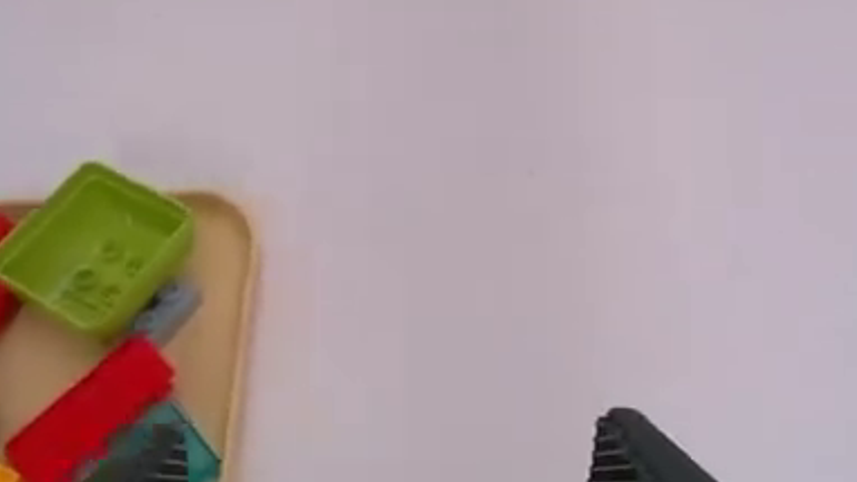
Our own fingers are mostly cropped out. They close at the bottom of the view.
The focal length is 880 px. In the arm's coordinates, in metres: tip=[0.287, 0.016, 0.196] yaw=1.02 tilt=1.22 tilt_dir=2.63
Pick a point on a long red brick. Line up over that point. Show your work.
Long red brick: at (93, 418)
Where the gripper would land: below the picture
Error right in the picture ~ -0.134 m
Error up in the picture ~ 0.110 m
Picture right, in the arm's axes = (cos(yaw), sin(yaw)) = (cos(1.02), sin(1.02)) = (0.523, 0.852)
Picture up, in the arm's axes = (-sin(yaw), cos(yaw)) = (-0.852, 0.523)
Move = error right * picture right + error up * picture up = -0.134 * (0.523, 0.852) + 0.110 * (-0.852, 0.523) = (-0.164, -0.057) m
Target = tip + move = (0.287, 0.016) + (-0.164, -0.057) = (0.123, -0.041) m
Length of the move = sqrt((-0.164)**2 + (-0.057)**2) = 0.174 m
Lined up already (within 0.02 m)? 0.174 >= 0.02, so no
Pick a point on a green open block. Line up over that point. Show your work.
Green open block: at (95, 245)
Where the gripper would land: below the picture
Error right in the picture ~ -0.149 m
Error up in the picture ~ 0.188 m
Picture right, in the arm's axes = (cos(yaw), sin(yaw)) = (cos(1.02), sin(1.02)) = (0.523, 0.852)
Picture up, in the arm's axes = (-sin(yaw), cos(yaw)) = (-0.852, 0.523)
Move = error right * picture right + error up * picture up = -0.149 * (0.523, 0.852) + 0.188 * (-0.852, 0.523) = (-0.238, -0.029) m
Target = tip + move = (0.287, 0.016) + (-0.238, -0.029) = (0.049, -0.013) m
Length of the move = sqrt((-0.238)**2 + (-0.029)**2) = 0.240 m
Lined up already (within 0.02 m)? 0.240 >= 0.02, so no
